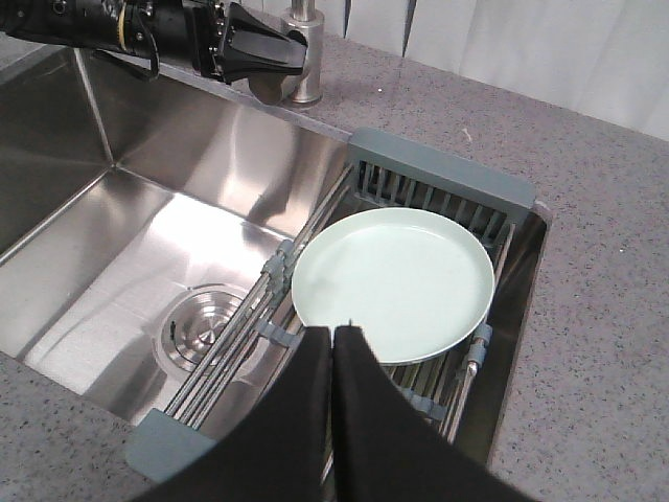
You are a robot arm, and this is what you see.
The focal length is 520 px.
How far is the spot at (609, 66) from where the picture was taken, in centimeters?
55.6 centimeters

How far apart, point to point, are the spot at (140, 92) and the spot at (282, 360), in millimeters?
393 millimeters

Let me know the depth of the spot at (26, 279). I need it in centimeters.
62.6 centimeters

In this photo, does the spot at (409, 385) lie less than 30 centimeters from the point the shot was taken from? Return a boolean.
false

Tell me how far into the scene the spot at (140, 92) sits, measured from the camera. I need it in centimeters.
63.6 centimeters

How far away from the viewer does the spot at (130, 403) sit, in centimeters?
54.8 centimeters

